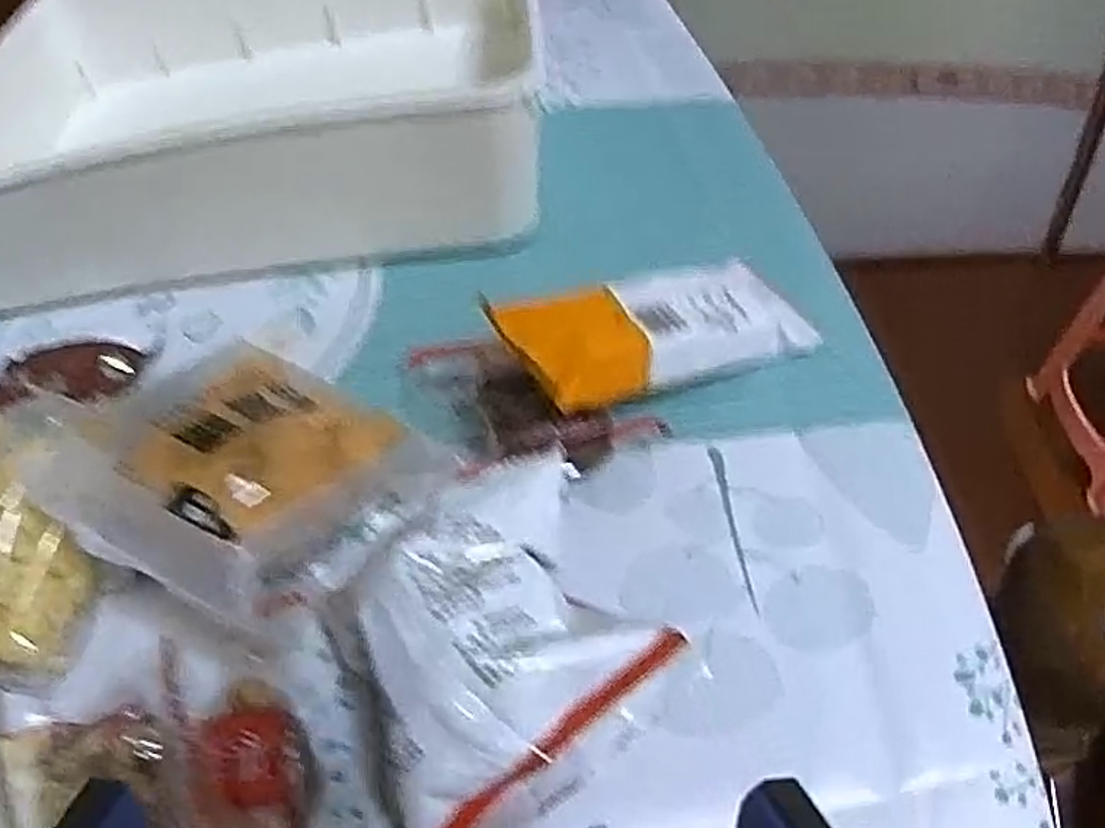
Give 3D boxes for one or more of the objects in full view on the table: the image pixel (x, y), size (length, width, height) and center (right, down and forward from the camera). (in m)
white plastic snack bag: [698, 323]; [0.078, 0.038, 0.037]; [0.061, -0.034, 0.330] m

